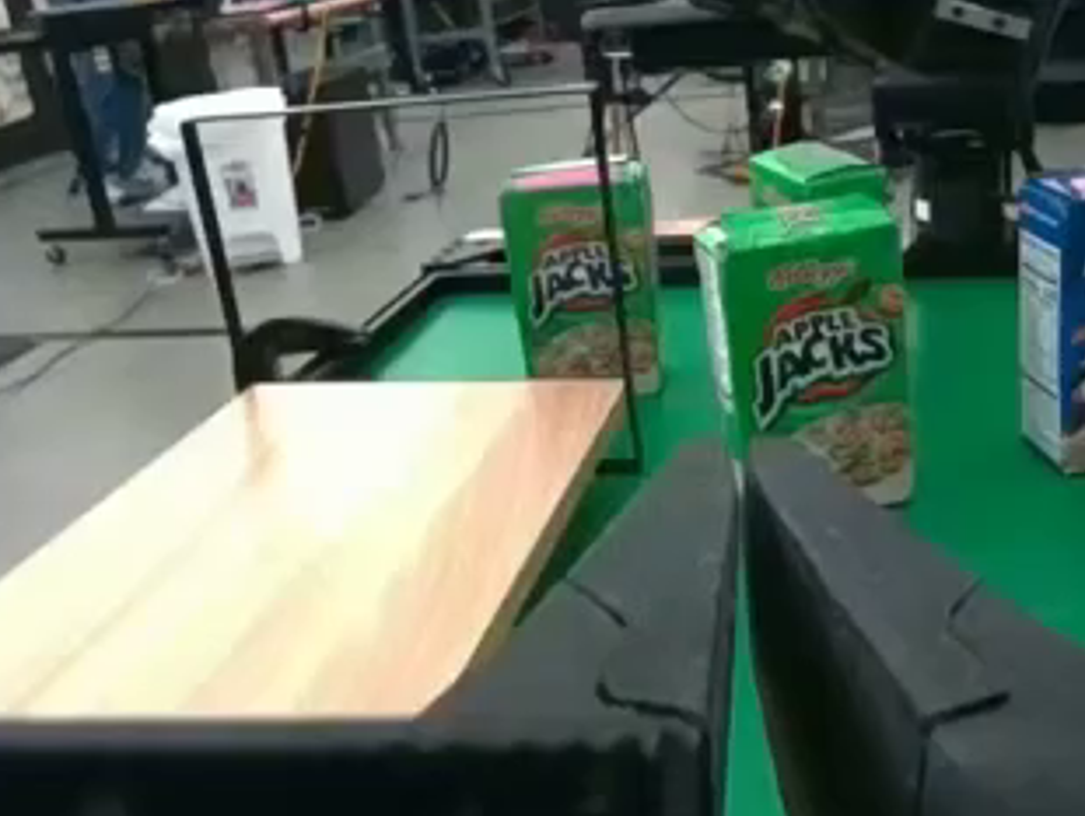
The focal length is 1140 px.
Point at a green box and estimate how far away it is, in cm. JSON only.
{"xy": [806, 299], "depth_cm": 43.6}
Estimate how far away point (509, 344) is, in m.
0.702
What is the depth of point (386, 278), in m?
3.736
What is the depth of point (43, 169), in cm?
607.9
